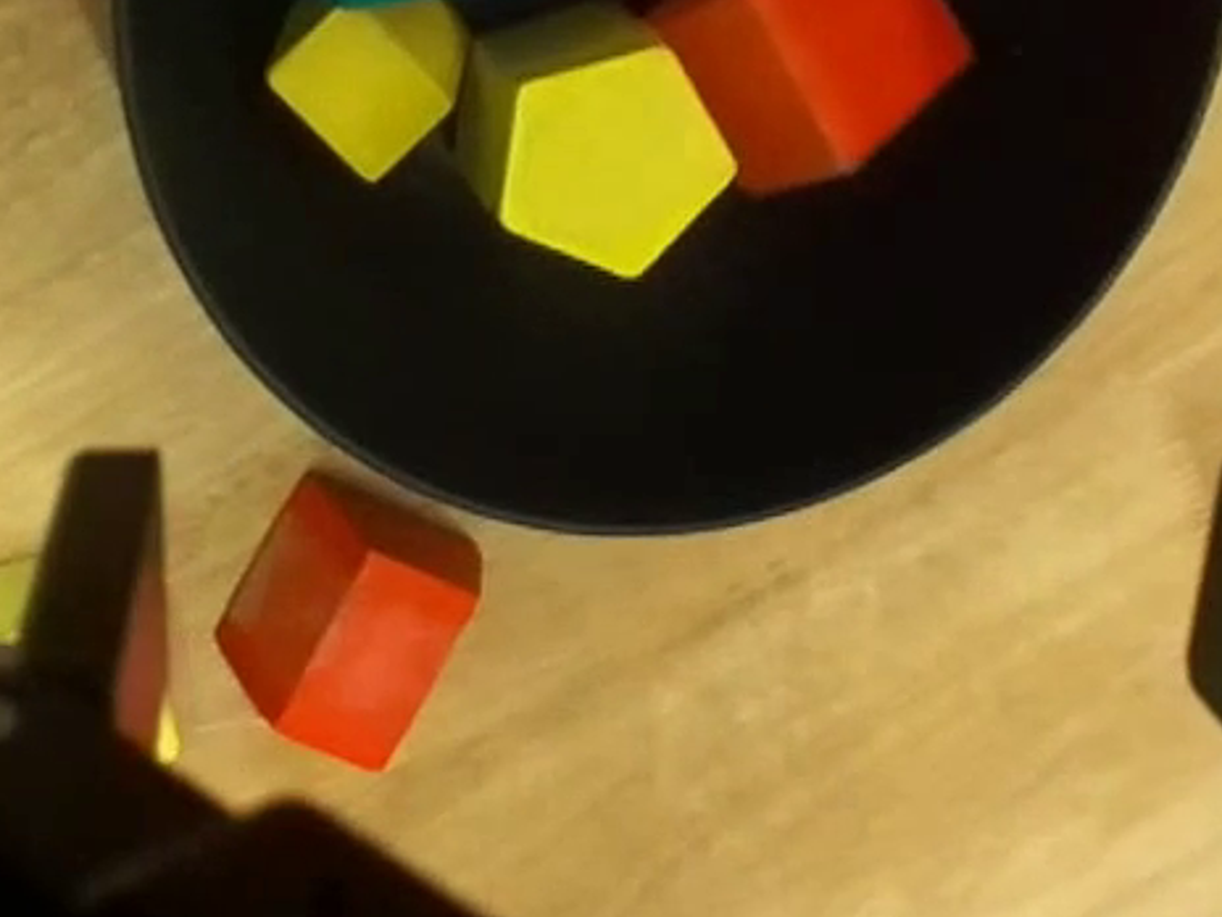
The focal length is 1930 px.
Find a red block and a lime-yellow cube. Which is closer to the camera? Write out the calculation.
Red block: at (354, 604), depth ≈ 34.5 cm
Lime-yellow cube: at (599, 162), depth ≈ 31.3 cm
Depths: 31.3 < 34.5
Closer to the camera: lime-yellow cube
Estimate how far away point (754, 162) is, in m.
0.329
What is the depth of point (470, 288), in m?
0.345
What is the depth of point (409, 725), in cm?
35.6
